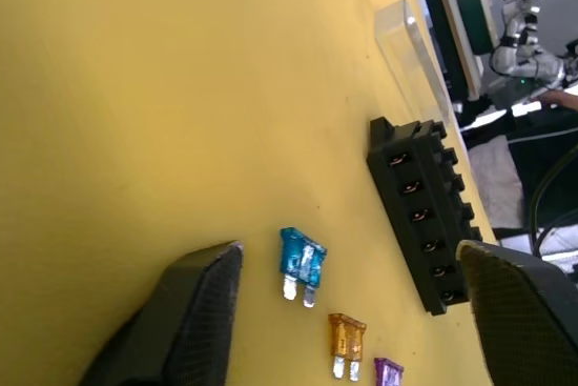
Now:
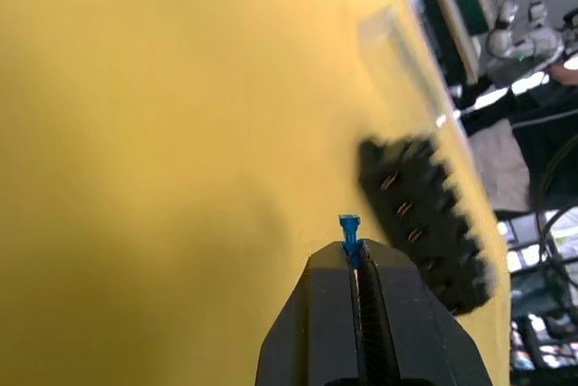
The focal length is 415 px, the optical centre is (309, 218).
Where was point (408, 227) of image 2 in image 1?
[412, 208]
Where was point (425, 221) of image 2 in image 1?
[431, 202]
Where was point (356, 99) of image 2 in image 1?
[370, 81]
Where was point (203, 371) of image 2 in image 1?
hidden
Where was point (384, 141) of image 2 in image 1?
[393, 127]
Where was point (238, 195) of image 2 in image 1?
[257, 138]
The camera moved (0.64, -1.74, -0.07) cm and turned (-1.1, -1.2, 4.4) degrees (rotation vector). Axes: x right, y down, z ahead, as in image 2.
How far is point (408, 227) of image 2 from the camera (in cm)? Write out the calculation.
In image 1: (412, 208)
Lens distortion: small
With the camera's turn undone = (412, 208) rotated by (1.1, 1.2, -4.4) degrees = (420, 192)
Parallax in y = 192 - 227 = -35 px
Pixels from centre = 192 - 218 = -26 px
Depth = (focal length * move down - pixels from centre * move ahead) / parallax = (415 * (-1.74) - (-26) * (-0.07)) / (-35) = (-722.1 - 1.82) / (-35) = -723.92 / (-35) = 20.7 cm
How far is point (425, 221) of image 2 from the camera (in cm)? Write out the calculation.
In image 1: (431, 202)
Lens distortion: small
With the camera's turn undone = (431, 202) rotated by (1.1, 1.2, -4.4) degrees = (439, 184)
Parallax in y = 184 - 221 = -37 px
Pixels from centre = 184 - 218 = -34 px
Depth = (focal length * move down - pixels from centre * move ahead) / parallax = (415 * (-1.74) - (-34) * (-0.07)) / (-37) = (-722.1 - 2.38) / (-37) = -724.48 / (-37) = 19.6 cm
